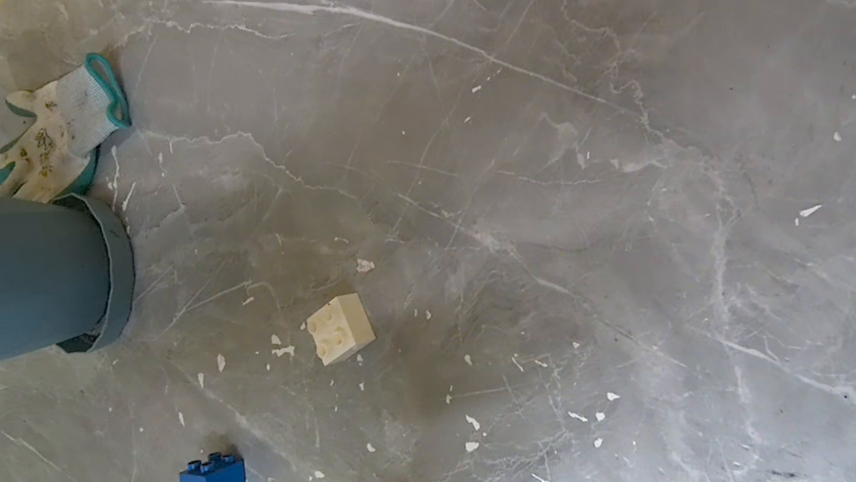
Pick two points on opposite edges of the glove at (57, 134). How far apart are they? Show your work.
Physical size ~ 10.7 cm
Edges: (35, 90), (85, 191)
Size in the image = sqrt((85 - 35)**2 + (191 - 90)**2) = 113 px
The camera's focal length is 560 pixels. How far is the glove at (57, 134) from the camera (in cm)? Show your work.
Depth = focal length * physical size / size in the image = 560 * 10.7 / 113 = 53.0 cm
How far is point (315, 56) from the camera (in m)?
0.398
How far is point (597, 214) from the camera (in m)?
0.306
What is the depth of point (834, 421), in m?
0.257
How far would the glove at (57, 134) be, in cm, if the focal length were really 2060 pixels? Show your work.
Depth = focal length * physical size / size in the image = 2060 * 10.7 / 113 = 195.1 cm
